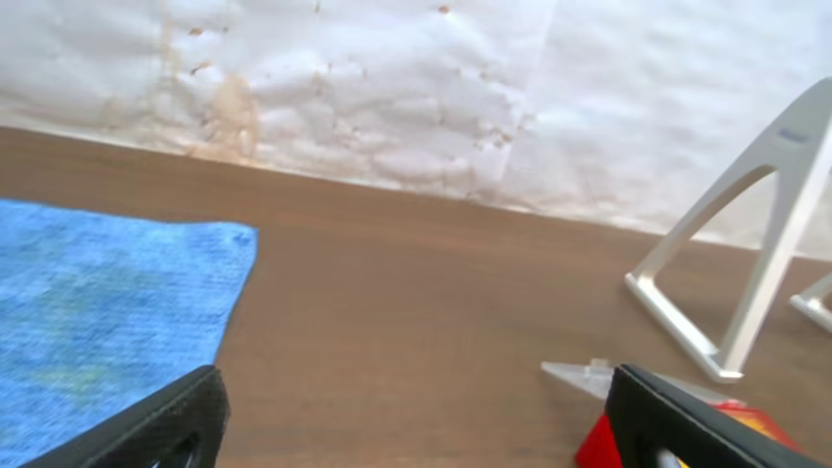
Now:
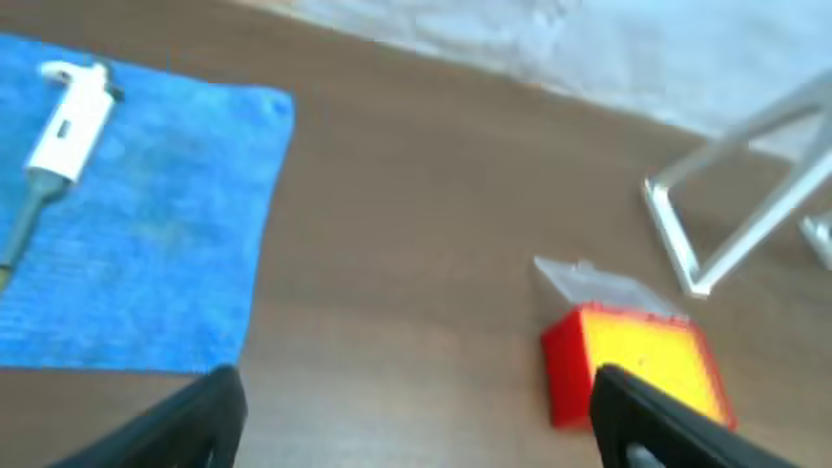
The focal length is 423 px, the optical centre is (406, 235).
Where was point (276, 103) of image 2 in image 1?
[237, 234]
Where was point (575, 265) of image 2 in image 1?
[588, 366]
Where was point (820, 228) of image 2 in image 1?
[812, 300]
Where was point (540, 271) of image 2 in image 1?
[555, 376]
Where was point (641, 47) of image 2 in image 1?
[583, 161]
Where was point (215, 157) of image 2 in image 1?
[162, 291]
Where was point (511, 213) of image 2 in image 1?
[504, 320]
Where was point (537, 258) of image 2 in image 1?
[546, 363]
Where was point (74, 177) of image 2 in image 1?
out of view
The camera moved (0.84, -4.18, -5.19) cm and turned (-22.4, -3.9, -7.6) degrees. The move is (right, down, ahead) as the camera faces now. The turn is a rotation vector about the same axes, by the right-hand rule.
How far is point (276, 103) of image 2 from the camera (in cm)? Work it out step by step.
In image 1: (237, 234)
Lens distortion: small
Without the rotation = (237, 234) rotated by (22.4, 3.9, 7.6) degrees = (269, 39)
Disparity in y = 39 - 103 = -64 px
Pixels from centre = 39 - 235 = -196 px
Depth = (focal length · move down - pixels from centre · move ahead) / disparity = (423 · (-4.18) - (-196) · (-5.19)) / (-64) = (-1768.14 - 1017.24) / (-64) = -2785.38 / (-64) = 43.5 cm
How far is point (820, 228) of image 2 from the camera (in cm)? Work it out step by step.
In image 1: (812, 300)
Lens distortion: small
Without the rotation = (812, 300) rotated by (22.4, 3.9, 7.6) degrees = (865, 191)
Disparity in x = 865 - 820 = 45 px
Pixels from centre = 865 - 406 = 459 px
Depth = (focal length · move right - pixels from centre · move ahead) / disparity = (423 · 0.84 - 459 · (-5.19)) / 45 = (355.32 - (-2382.21)) / 45 = 2737.53 / 45 = 60.8 cm
